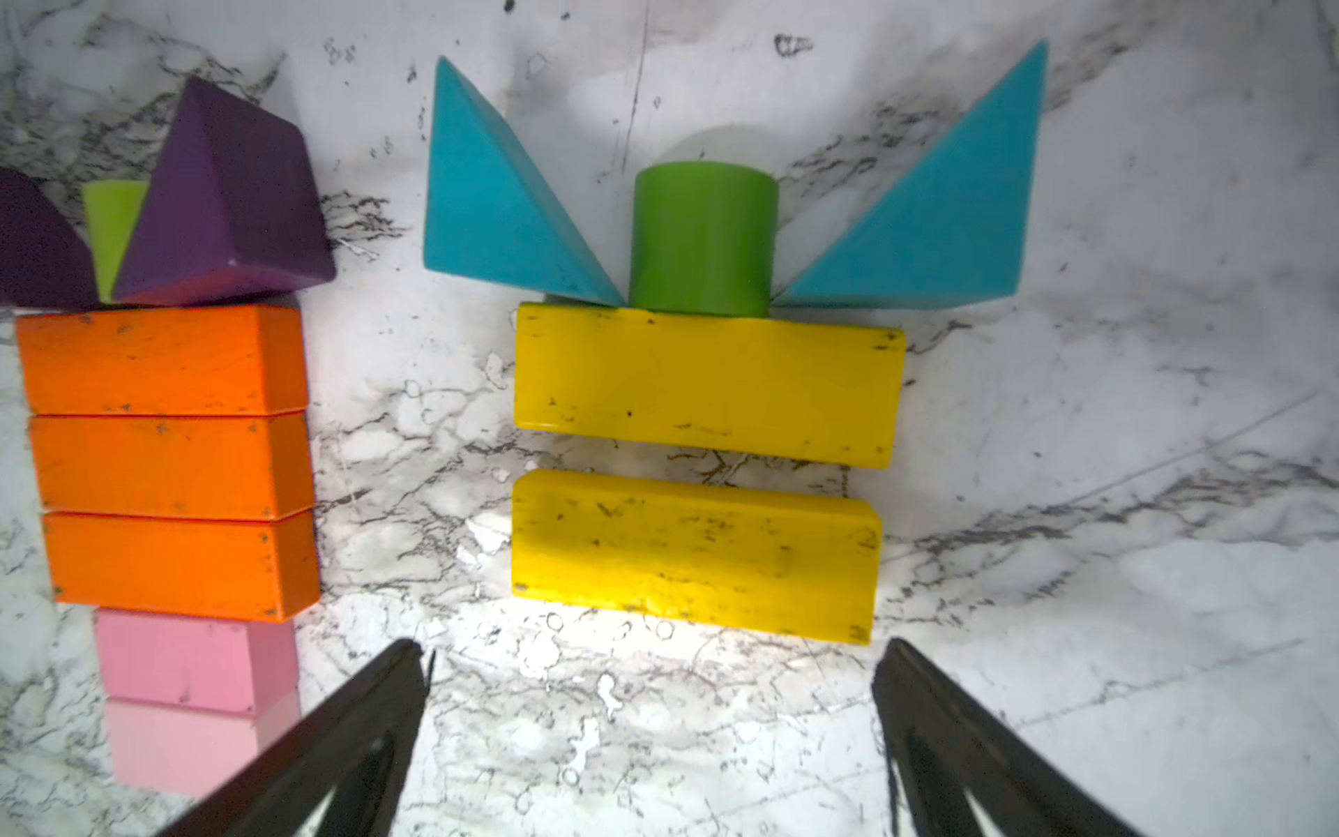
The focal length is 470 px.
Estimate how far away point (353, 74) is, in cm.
13.3
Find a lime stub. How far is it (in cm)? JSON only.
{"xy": [114, 216], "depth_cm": 12.7}
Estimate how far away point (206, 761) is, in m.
0.151
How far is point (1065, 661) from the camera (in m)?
0.117
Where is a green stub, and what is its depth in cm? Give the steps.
Pixel: (702, 240)
Edges: (632, 233), (774, 242)
Size in pixels = sqrt((774 - 632)^2 + (242 - 233)^2) = 142 px
Actual size: about 3.3 cm
Distance = focal length * actual size / size in pixels = 470 * 3.3 / 142 = 10.9 cm
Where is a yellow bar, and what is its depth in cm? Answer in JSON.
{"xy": [709, 383], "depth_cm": 10.9}
